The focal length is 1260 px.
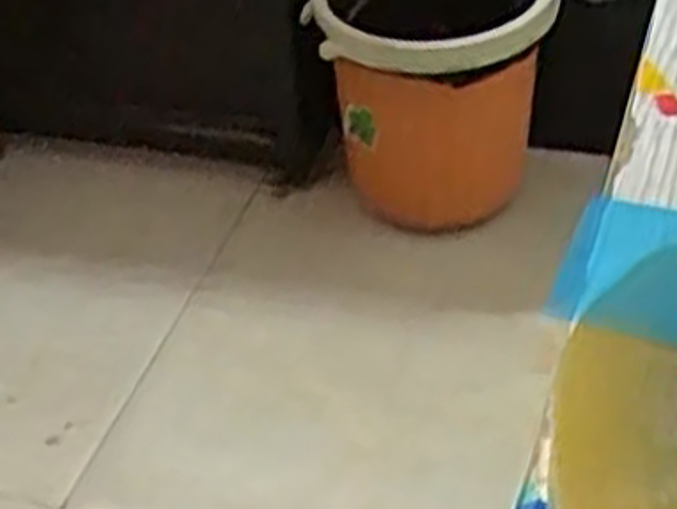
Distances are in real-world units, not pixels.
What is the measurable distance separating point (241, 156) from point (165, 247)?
161mm

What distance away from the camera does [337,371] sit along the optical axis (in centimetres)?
131.9

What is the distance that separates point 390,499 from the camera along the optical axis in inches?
47.78

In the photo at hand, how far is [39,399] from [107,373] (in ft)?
0.245

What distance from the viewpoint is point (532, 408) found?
51.23 inches

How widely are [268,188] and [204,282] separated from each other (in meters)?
0.191

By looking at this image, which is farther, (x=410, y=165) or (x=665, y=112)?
(x=410, y=165)

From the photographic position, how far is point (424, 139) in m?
1.416

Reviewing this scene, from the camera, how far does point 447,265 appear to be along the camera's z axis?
1.521m

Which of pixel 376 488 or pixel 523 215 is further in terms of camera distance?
pixel 523 215

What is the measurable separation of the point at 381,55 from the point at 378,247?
277 mm

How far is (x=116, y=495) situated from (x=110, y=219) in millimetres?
502

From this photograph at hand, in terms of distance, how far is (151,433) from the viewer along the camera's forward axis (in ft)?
4.119

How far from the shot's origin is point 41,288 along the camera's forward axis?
4.734 ft

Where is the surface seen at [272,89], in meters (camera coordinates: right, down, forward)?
(-0.082, -0.203, 1.544)

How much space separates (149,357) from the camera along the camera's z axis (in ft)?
4.333

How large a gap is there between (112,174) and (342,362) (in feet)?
1.608

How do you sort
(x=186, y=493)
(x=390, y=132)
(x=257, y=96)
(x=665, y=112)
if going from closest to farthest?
(x=665, y=112)
(x=186, y=493)
(x=390, y=132)
(x=257, y=96)

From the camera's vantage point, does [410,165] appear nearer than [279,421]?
No

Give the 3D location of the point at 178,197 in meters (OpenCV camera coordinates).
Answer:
(-0.206, -0.073, 1.607)

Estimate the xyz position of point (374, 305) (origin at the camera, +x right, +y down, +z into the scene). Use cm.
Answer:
(4.0, 5.7, 140.2)

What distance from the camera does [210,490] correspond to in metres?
1.215

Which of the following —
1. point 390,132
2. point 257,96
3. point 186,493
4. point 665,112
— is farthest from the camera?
point 257,96
